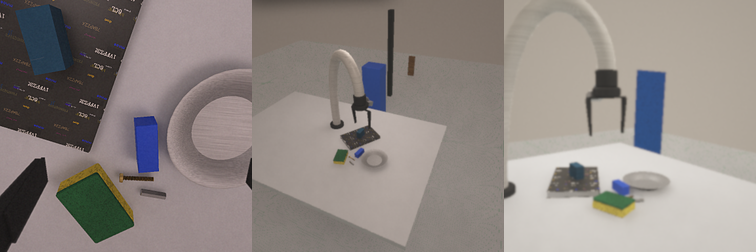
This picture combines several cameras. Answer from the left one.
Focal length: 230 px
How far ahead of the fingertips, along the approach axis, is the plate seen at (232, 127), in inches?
6.2 inches

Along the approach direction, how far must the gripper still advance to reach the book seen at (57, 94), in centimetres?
13.6 centimetres

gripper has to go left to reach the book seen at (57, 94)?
Yes

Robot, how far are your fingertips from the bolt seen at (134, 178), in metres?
0.185 metres

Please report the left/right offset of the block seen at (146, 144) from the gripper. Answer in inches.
Right by 0.5 inches

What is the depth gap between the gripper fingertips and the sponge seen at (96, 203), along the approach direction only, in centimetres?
12.8 centimetres

